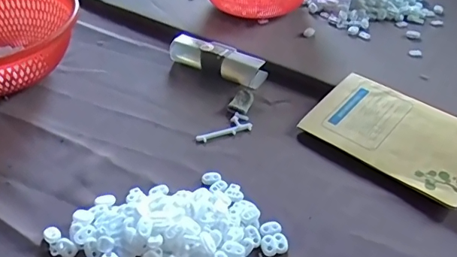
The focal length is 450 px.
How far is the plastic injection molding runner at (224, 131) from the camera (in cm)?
58.8
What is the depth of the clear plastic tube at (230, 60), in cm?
68.0
